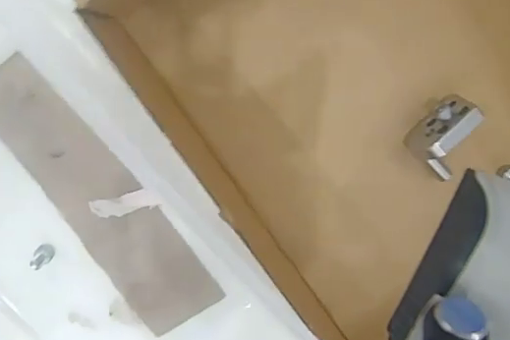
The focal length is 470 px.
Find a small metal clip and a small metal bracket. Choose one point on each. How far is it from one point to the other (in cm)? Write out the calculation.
Small metal clip: at (41, 256), depth ~ 33.2 cm
Small metal bracket: at (444, 133), depth ~ 26.8 cm
Gap in the image plane ~ 26.3 cm
Depth gap = 33.2 - 26.8 = 6.4 cm
Straight-line distance = sqrt(gap in the image plane**2 + depth gap**2) = sqrt(26.3**2 + 6.4**2) = 27.1 cm
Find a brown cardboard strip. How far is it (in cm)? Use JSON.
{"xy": [90, 191], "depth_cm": 31.7}
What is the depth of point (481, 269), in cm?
8.5
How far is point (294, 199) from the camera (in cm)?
30.5
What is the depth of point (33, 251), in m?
0.331
